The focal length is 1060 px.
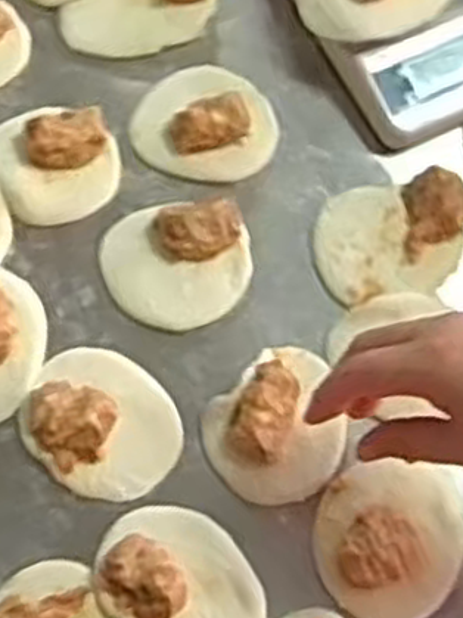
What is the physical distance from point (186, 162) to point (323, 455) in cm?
21.1

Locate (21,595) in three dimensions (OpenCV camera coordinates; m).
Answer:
(-0.116, 0.158, 0.575)

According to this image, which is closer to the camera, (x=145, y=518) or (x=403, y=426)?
(x=403, y=426)

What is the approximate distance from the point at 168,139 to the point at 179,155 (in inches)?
0.52

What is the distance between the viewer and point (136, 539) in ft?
1.91

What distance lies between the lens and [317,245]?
68.4 centimetres

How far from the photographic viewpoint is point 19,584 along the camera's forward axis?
57.8 centimetres

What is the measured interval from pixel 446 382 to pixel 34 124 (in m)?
0.33

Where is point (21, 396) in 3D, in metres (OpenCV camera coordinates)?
(-0.126, 0.052, 0.628)

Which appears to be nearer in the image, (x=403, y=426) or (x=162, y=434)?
(x=403, y=426)

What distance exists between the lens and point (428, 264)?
67.5 cm

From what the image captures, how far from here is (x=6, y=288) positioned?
655mm

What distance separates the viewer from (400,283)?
668 millimetres

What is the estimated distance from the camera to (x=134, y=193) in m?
0.69

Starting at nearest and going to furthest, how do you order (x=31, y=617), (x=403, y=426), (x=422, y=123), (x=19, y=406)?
(x=403, y=426) < (x=31, y=617) < (x=19, y=406) < (x=422, y=123)

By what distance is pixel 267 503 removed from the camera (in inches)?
24.31

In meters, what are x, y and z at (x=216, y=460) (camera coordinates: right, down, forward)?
(-0.009, 0.090, 0.622)

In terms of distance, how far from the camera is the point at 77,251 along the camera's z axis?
0.68m

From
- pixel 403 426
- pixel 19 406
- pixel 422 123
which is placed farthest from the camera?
pixel 422 123

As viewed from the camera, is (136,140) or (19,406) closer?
(19,406)

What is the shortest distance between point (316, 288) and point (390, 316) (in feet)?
0.16

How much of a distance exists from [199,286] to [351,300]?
0.313 feet

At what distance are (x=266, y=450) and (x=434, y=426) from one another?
14.3cm
